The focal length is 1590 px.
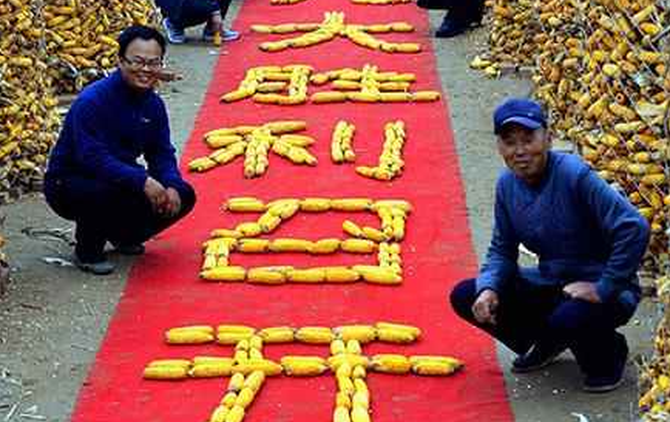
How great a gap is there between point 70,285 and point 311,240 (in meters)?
1.65

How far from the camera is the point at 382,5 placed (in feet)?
60.0

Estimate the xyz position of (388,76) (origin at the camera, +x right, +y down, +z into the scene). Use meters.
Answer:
(0.50, -1.27, 14.95)

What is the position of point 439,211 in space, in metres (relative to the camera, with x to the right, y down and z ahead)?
(0.74, 0.00, 11.28)

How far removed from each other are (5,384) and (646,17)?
14.5 feet

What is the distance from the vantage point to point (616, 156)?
10.5 metres

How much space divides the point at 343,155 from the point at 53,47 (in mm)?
3361

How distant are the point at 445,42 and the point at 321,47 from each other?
4.49ft

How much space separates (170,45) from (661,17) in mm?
8330

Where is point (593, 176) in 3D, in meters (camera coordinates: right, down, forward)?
(1.30, -0.17, 8.00)

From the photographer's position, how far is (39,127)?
483 inches

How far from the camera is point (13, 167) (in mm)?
11943

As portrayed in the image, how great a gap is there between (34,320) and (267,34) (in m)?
7.89

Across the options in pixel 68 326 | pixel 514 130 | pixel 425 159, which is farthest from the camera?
pixel 425 159

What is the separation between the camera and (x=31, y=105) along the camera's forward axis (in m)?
12.1

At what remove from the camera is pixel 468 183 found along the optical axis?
1190cm

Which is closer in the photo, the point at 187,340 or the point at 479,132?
the point at 187,340

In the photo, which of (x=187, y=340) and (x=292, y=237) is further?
(x=292, y=237)

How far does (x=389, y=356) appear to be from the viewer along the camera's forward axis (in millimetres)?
8730

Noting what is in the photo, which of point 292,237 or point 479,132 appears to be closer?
point 292,237

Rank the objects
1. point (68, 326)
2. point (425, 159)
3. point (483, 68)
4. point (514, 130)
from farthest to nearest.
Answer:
point (483, 68) → point (425, 159) → point (68, 326) → point (514, 130)

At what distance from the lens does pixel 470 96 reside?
14479mm

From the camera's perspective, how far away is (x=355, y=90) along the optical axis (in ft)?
47.4
